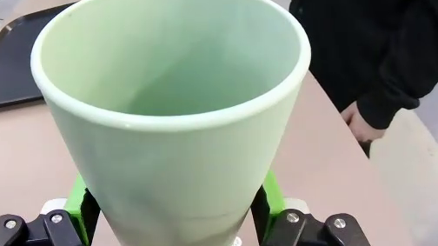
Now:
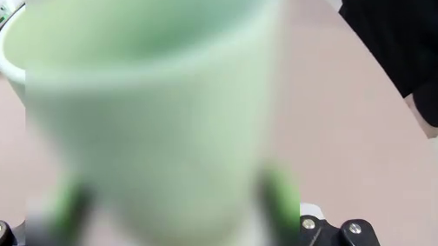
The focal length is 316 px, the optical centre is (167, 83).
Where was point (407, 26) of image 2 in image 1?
[350, 42]
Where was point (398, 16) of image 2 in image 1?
[342, 32]
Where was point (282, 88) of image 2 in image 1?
hidden
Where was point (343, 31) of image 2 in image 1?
hidden
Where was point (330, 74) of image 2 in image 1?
hidden
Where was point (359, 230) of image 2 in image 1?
on the gripper
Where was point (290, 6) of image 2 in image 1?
hidden
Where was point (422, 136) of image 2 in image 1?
[356, 151]
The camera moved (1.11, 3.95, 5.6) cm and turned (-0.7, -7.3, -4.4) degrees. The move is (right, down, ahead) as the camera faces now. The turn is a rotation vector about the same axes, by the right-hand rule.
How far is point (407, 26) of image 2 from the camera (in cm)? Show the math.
Match in image 1: (350, 42)
Lens distortion: too large to triangulate
Depth ≈ 40.6 cm
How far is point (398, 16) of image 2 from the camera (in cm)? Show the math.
Match in image 1: (342, 32)
Lens distortion: too large to triangulate
Depth ≈ 41.8 cm
